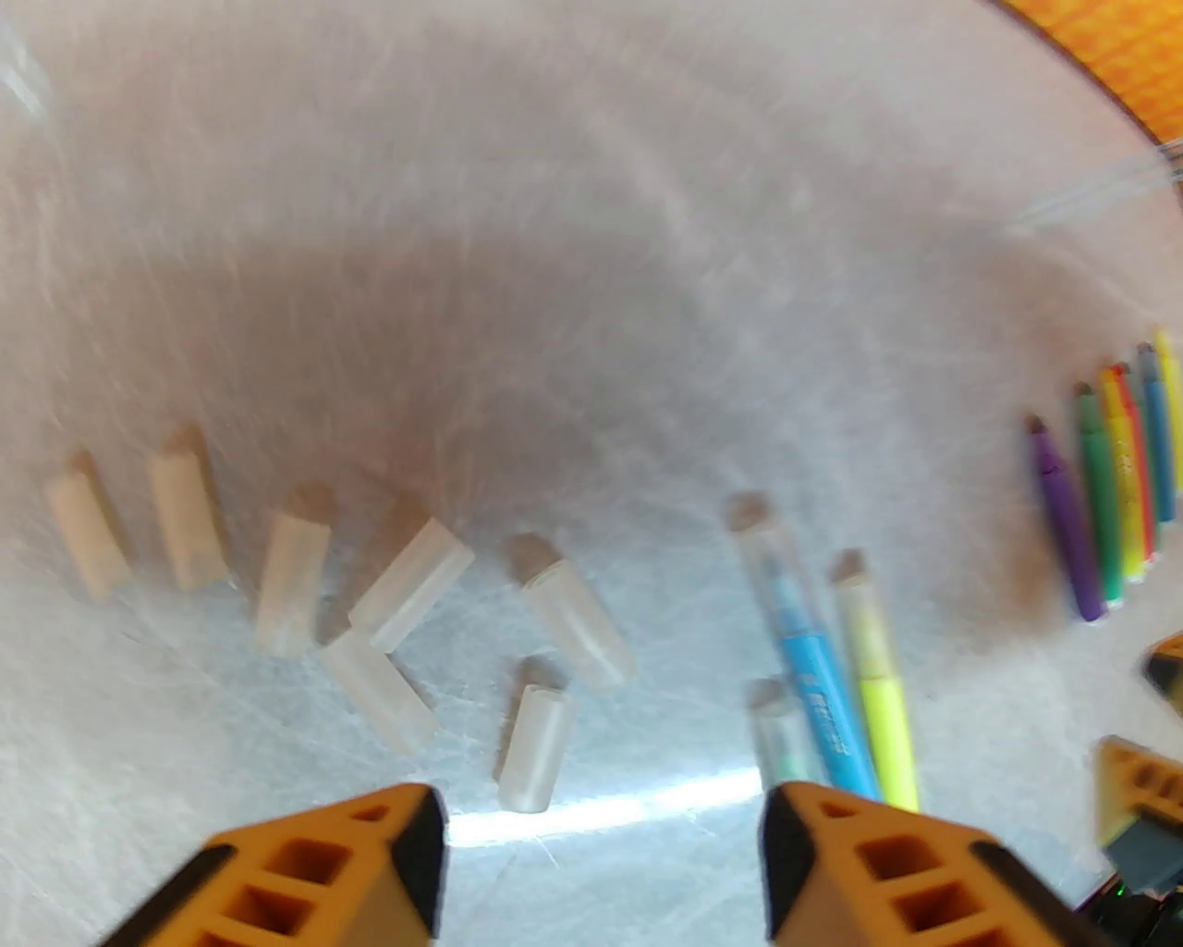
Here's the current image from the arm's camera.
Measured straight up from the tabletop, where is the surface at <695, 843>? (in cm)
about 0.0 cm
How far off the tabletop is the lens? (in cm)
about 16.9 cm
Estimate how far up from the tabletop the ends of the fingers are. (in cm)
about 7.9 cm
